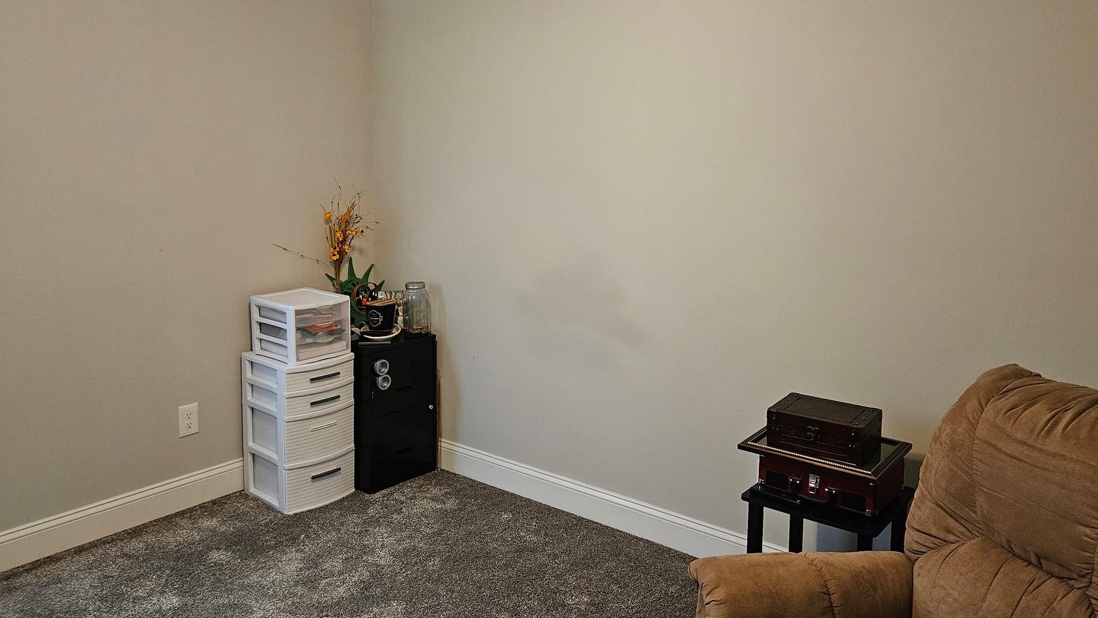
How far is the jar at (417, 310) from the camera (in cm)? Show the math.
Endpoints: (417, 281), (417, 333)
Actual span: about 23.5 cm
Apparent span = 333 - 281 = 52 px
Focal length: about 870 px
Distance from the camera = focal length * actual span / apparent span = 870 * 23.5 / 52 = 393.2 cm
